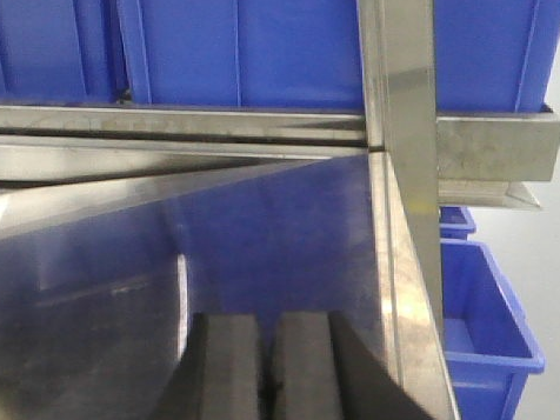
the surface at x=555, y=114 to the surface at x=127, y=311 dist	0.462 m.
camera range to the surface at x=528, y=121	0.589 m.
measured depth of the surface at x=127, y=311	0.363 m.
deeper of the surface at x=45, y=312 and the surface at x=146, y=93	The surface at x=146, y=93.
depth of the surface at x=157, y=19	0.574 m.
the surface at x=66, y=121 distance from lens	0.610 m.
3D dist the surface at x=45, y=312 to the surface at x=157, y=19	0.326 m.
